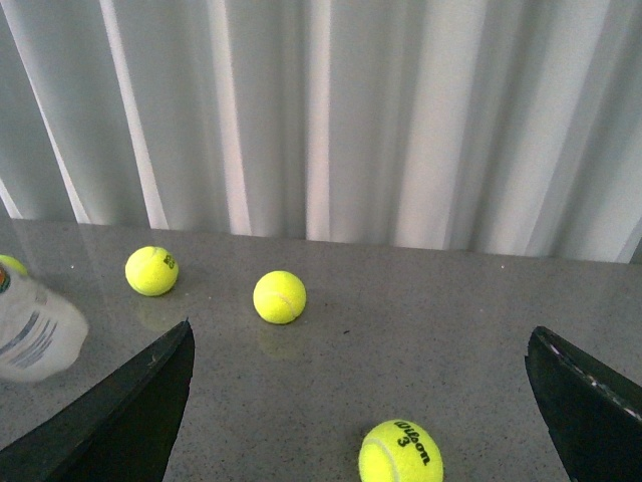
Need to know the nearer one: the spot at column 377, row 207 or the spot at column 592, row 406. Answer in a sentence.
In the depth comparison of the spot at column 377, row 207 and the spot at column 592, row 406, the closer one is the spot at column 592, row 406.
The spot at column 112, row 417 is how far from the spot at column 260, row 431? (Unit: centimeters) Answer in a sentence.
The spot at column 260, row 431 and the spot at column 112, row 417 are 35.4 centimetres apart.
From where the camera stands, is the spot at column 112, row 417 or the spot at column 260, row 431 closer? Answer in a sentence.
Checking the spot at column 112, row 417 against the spot at column 260, row 431, the one with less depth is the spot at column 112, row 417.
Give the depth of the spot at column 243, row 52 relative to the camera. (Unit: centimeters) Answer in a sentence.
Seen from the camera, the spot at column 243, row 52 lies at a depth of 56.5 centimetres.
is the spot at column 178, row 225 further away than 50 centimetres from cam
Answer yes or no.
yes
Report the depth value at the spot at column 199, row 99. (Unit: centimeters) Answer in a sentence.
Measured from the camera, the spot at column 199, row 99 is 63.8 centimetres away.
